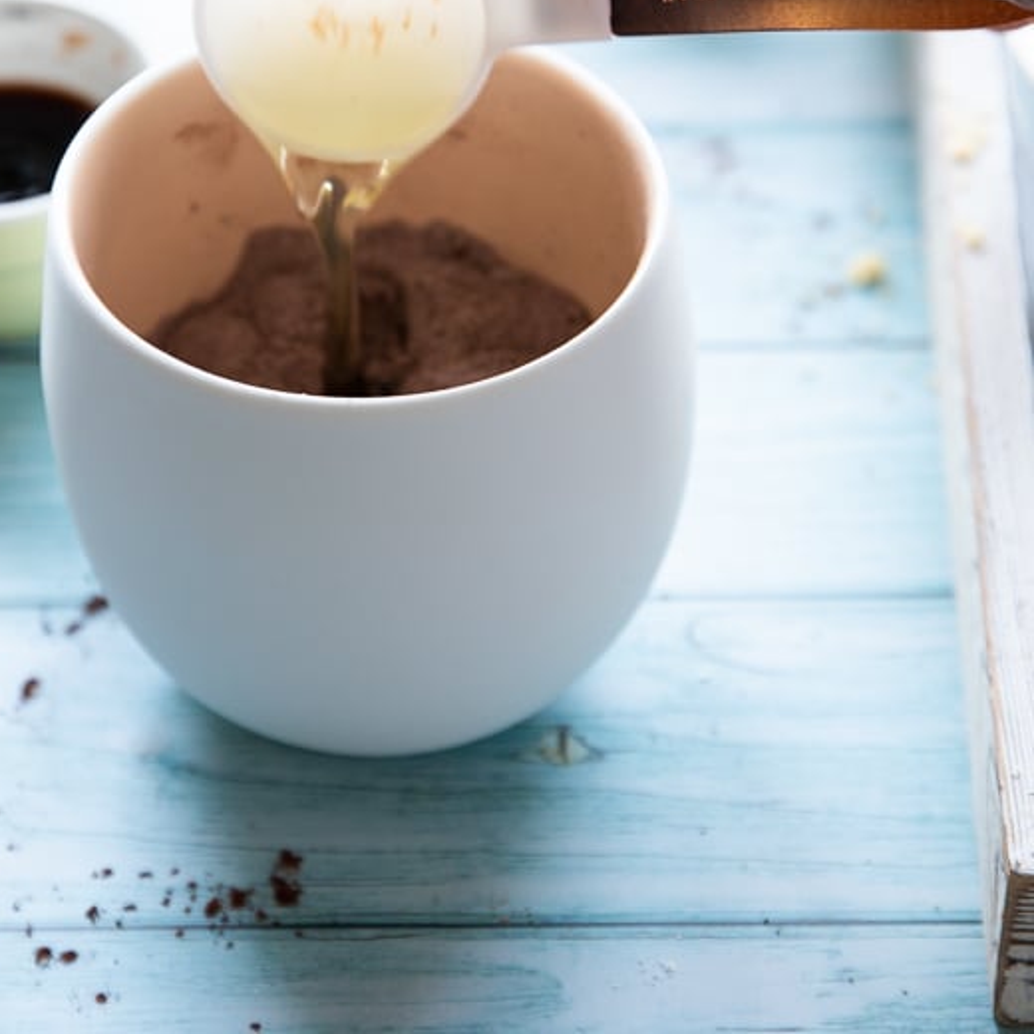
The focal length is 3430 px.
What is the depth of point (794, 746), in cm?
51.4
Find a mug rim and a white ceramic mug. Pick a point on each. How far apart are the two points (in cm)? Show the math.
Mug rim: pixel (307, 398), depth ≈ 45.3 cm
White ceramic mug: pixel (368, 488), depth ≈ 45.8 cm
Difference in the image plane ≈ 1.5 cm
Depth difference = 45.8 - 45.3 = 0.5 cm
Distance = sqrt(difference in the image plane^2 + depth difference^2) = sqrt(1.5^2 + 0.5^2) = 1.6 cm
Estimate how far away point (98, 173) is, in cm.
50.9
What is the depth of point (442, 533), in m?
0.463
